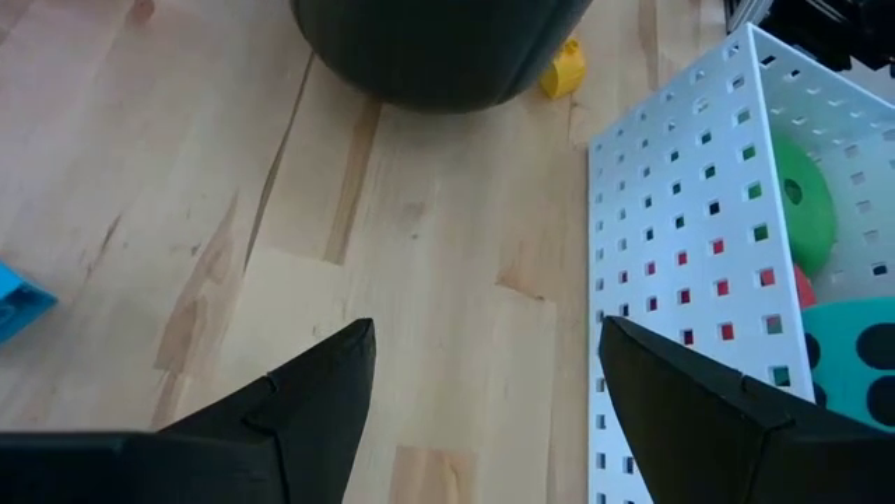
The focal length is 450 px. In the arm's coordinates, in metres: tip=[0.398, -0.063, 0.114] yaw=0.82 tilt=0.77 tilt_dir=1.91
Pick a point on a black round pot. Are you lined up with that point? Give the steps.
Black round pot: at (442, 55)
Going straight down, the gripper lands at: (366, 370)
Offset right in the image ≈ 0.005 m
Offset up in the image ≈ 0.124 m
Image right, in the arm's axes = (cos(yaw), sin(yaw)) = (cos(0.82), sin(0.82)) = (0.682, 0.731)
Image up, in the arm's axes = (-sin(yaw), cos(yaw)) = (-0.731, 0.682)
Move = offset right × image right + offset up × image up = 0.005 × (0.682, 0.731) + 0.124 × (-0.731, 0.682) = (-0.087, 0.088) m
Target = tip + move = (0.398, -0.063) + (-0.087, 0.088) = (0.311, 0.025) m
Distance to move = √((-0.087)² + 0.088²) = 0.124 m
Lined up (within 0.02 m)? 0.124 ≥ 0.02, so no
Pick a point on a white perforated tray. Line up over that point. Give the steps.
White perforated tray: at (681, 158)
Going straight down, the gripper lands at: (366, 370)
Offset right in the image ≈ 0.145 m
Offset up in the image ≈ 0.110 m
Image right, in the arm's axes = (cos(yaw), sin(yaw)) = (cos(0.82), sin(0.82)) = (0.682, 0.731)
Image up, in the arm's axes = (-sin(yaw), cos(yaw)) = (-0.731, 0.682)
Move = offset right × image right + offset up × image up = 0.145 × (0.682, 0.731) + 0.110 × (-0.731, 0.682) = (0.018, 0.181) m
Target = tip + move = (0.398, -0.063) + (0.018, 0.181) = (0.416, 0.118) m
Distance to move = √(0.018² + 0.181²) = 0.182 m
Lined up already (within 0.02 m)? 0.182 ≥ 0.02, so no
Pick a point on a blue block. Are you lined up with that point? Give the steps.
Blue block: at (25, 300)
Going straight down, the gripper lands at: (366, 370)
Offset right in the image ≈ -0.131 m
Offset up in the image ≈ 0.020 m
Image right, in the arm's axes = (cos(yaw), sin(yaw)) = (cos(0.82), sin(0.82)) = (0.682, 0.731)
Image up, in the arm's axes = (-sin(yaw), cos(yaw)) = (-0.731, 0.682)
Move = offset right × image right + offset up × image up = -0.131 × (0.682, 0.731) + 0.020 × (-0.731, 0.682) = (-0.104, -0.082) m
Target = tip + move = (0.398, -0.063) + (-0.104, -0.082) = (0.294, -0.145) m
Distance to move = √((-0.104)² + (-0.082)²) = 0.132 m
Lined up (within 0.02 m)? 0.132 ≥ 0.02, so no
